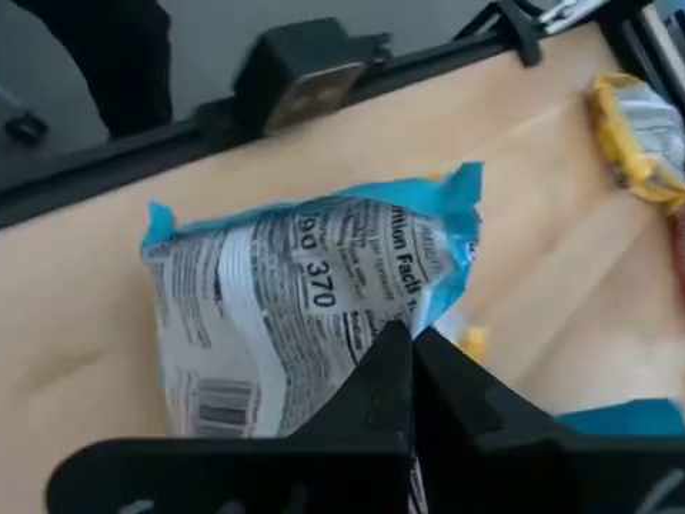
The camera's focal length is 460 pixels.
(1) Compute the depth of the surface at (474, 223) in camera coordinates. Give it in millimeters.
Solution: 117 millimeters
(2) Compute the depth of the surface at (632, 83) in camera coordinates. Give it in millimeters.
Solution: 403 millimeters
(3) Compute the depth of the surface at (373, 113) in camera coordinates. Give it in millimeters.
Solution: 271 millimeters
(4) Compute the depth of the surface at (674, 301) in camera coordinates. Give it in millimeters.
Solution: 403 millimeters
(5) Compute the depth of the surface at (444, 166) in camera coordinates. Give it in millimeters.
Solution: 290 millimeters
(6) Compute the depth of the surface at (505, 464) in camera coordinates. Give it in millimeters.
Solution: 51 millimeters
